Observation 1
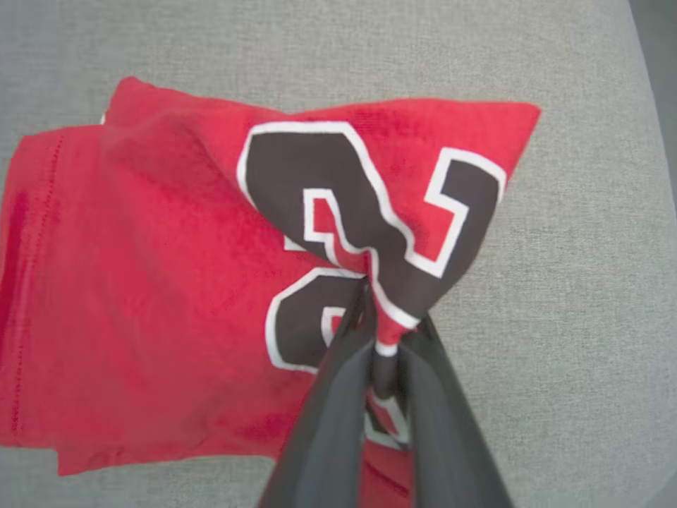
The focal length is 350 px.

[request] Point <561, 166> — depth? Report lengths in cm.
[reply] 21.3
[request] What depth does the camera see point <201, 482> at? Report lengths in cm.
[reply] 18.1
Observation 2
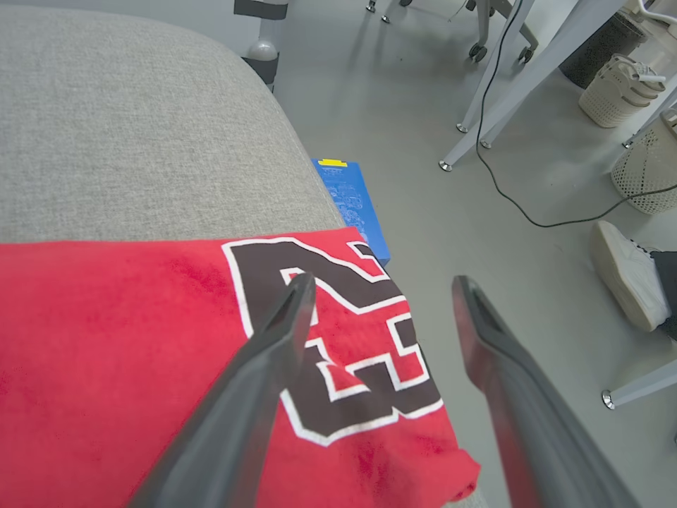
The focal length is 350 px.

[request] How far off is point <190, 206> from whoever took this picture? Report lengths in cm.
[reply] 20.9
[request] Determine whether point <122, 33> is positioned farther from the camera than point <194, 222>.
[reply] Yes
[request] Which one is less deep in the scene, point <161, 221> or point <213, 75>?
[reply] point <161, 221>
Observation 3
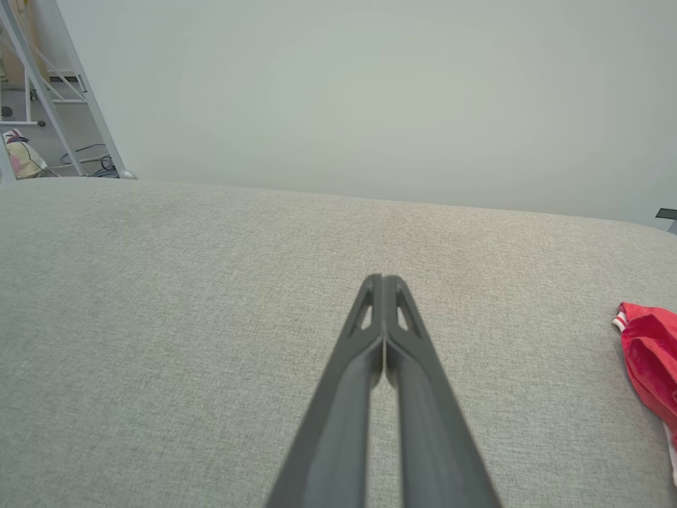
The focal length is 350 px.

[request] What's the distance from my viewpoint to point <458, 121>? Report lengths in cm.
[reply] 58.2
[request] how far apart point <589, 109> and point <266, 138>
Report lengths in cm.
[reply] 57.9
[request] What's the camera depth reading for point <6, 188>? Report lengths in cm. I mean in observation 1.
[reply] 18.8
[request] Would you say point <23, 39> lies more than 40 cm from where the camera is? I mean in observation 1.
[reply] No
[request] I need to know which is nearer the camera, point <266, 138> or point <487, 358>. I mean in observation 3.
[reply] point <487, 358>
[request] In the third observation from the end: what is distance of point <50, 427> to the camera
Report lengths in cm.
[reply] 18.3
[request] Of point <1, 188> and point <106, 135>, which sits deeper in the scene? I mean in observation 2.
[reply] point <106, 135>
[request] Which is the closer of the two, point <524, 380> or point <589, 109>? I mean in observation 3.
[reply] point <524, 380>
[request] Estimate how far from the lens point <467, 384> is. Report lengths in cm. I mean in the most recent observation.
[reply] 24.3
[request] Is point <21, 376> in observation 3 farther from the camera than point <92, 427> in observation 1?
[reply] Yes
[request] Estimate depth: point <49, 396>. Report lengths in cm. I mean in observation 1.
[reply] 18.5
